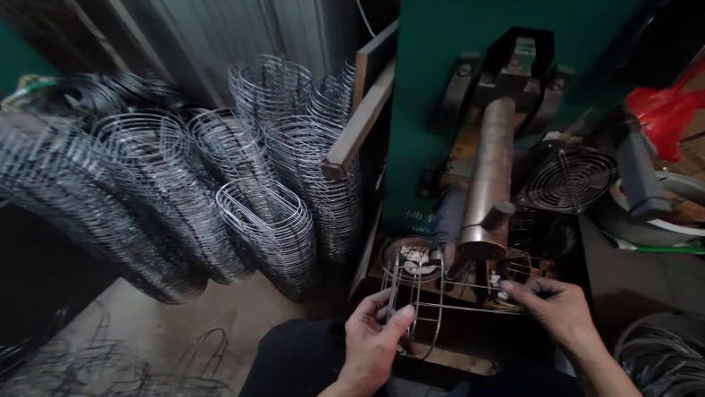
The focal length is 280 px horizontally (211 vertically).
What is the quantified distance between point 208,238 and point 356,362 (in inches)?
26.87

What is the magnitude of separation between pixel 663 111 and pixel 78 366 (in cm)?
166.7

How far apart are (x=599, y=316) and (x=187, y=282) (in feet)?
4.054

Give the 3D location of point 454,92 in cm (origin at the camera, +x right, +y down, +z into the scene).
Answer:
(15.1, -19.7, 42.9)

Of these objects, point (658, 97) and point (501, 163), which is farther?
point (658, 97)

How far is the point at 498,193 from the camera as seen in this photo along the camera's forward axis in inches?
9.69

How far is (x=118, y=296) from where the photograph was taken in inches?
40.26

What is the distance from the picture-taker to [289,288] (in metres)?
0.882

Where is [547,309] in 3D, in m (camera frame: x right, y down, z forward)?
(0.222, 0.164, 0.267)

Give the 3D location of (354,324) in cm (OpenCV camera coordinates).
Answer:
(0.1, 18.8, 29.3)

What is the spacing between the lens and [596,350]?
230 mm

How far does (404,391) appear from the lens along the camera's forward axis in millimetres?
694

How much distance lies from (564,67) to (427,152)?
0.269 m

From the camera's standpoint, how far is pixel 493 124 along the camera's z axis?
0.346 m

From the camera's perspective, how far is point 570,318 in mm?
252

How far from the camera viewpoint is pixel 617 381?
0.687 feet

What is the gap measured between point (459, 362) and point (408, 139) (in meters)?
0.790

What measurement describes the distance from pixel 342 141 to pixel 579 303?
39.1cm

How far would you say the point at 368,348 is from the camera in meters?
0.263
